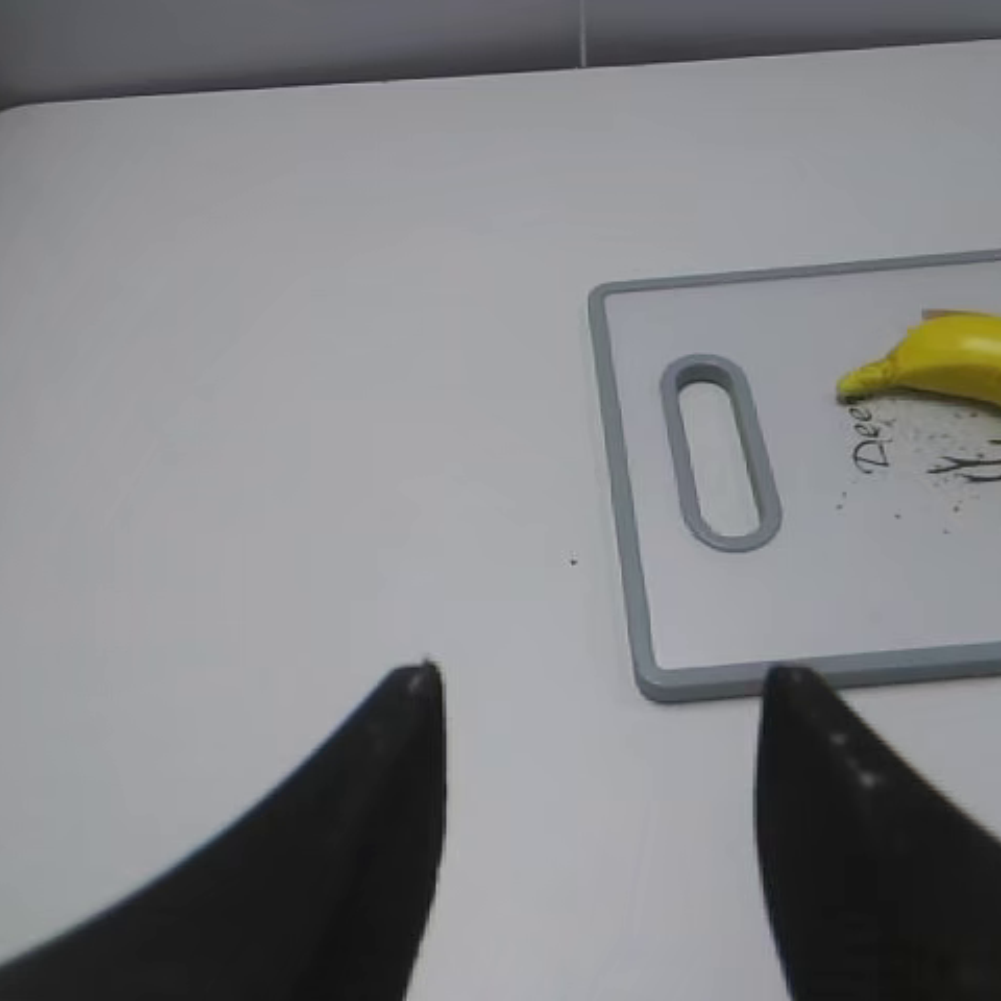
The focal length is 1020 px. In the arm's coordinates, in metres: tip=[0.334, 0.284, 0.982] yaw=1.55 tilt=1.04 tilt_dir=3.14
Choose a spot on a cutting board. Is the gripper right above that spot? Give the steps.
Cutting board: pixel (918, 541)
Where the gripper would land: below the picture
Gap right in the picture ≈ 0.122 m
Gap up in the picture ≈ 0.184 m
Picture right, in the arm's axes = (cos(yaw), sin(yaw)) = (cos(1.55), sin(1.55)) = (0.021, 1.000)
Picture up, in the arm's axes = (-sin(yaw), cos(yaw)) = (-1.000, 0.021)
Move = gap right · picture right + gap up · picture up = 0.122 · (0.021, 1.000) + 0.184 · (-1.000, 0.021) = (-0.181, 0.126) m
New position = tip + move = (0.334, 0.284) + (-0.181, 0.126) = (0.153, 0.410) m
Length of the move = √((-0.181)² + 0.126²) = 0.221 m
Lined up (within 0.02 m)? 0.221 ≥ 0.02, so no
